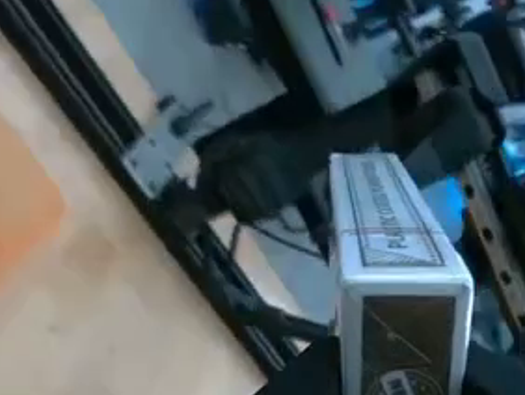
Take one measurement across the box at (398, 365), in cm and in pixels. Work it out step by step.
True size ~ 1.8 cm
Edge pixels: (342, 366), (467, 365)
Apparent size = sqrt((467 - 342)**2 + (366 - 365)**2) = 125 px
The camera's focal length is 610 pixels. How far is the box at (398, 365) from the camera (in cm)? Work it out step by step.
Distance from the camera = focal length * true size / apparent size = 610 * 1.8 / 125 = 8.8 cm
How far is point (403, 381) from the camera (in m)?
0.088
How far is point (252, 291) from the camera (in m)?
0.741
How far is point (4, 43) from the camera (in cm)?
54.0
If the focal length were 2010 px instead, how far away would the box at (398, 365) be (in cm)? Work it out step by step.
Distance from the camera = focal length * true size / apparent size = 2010 * 1.8 / 125 = 28.9 cm
